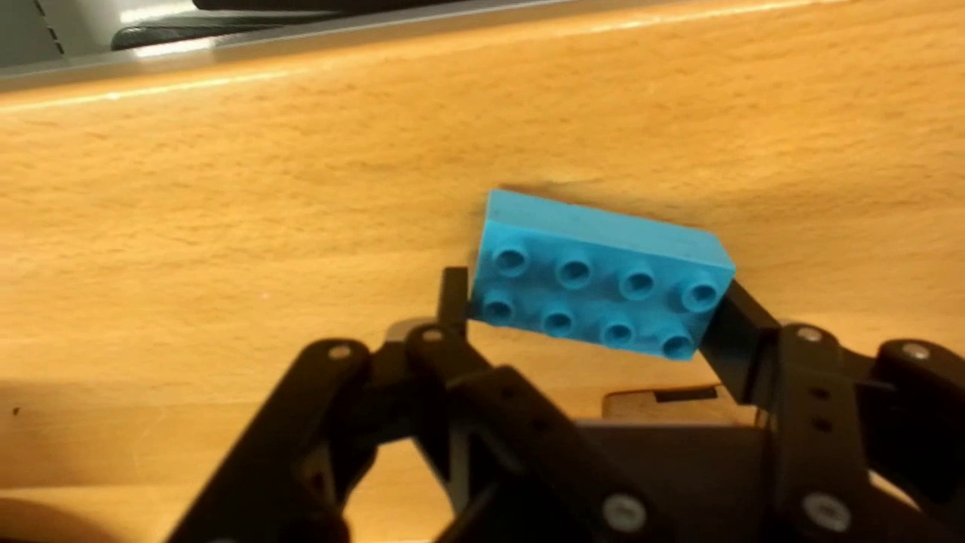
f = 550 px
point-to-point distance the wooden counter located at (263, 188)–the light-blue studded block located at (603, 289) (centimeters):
10.4
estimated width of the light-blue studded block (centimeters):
3.6
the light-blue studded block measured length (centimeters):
6.5
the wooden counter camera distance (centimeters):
16.6
